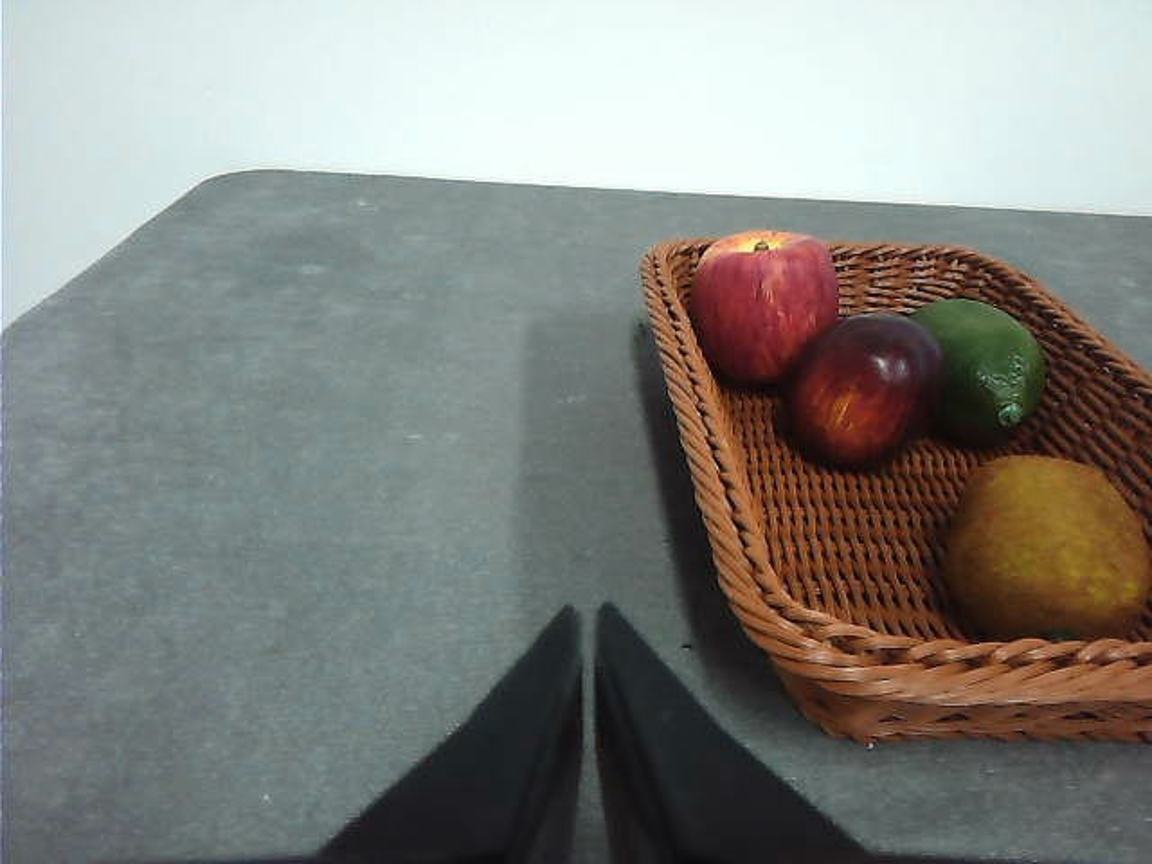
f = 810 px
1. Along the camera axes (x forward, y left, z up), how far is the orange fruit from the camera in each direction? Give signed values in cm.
(24.9, -13.9, -3.4)
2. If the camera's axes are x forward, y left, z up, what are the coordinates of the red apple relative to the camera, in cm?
(36.4, -7.7, 5.9)
